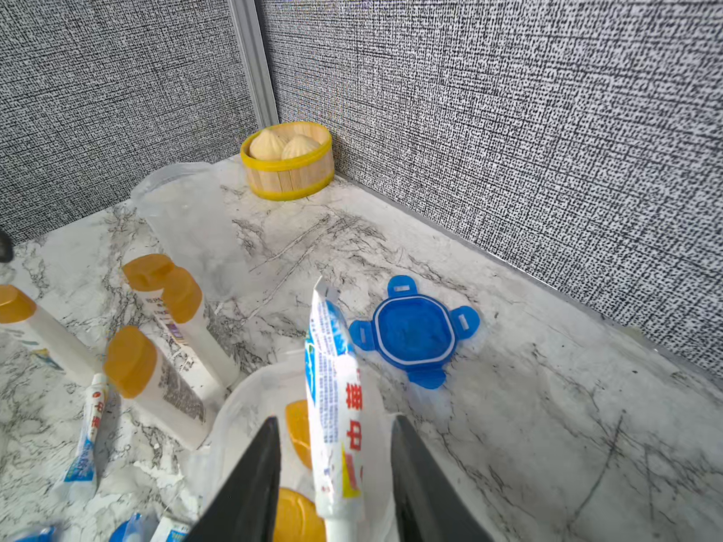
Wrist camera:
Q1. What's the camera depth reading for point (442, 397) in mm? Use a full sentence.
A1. Point (442, 397) is at a depth of 280 mm.

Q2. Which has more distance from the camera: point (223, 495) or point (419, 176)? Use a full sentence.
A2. Of point (419, 176) and point (223, 495), the one with the larger depth is point (419, 176).

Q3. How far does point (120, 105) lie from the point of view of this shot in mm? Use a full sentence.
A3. Along the camera's viewing axis, point (120, 105) is 529 mm out.

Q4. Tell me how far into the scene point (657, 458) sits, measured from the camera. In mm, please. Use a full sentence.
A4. In camera coordinates, point (657, 458) has a depth of 248 mm.

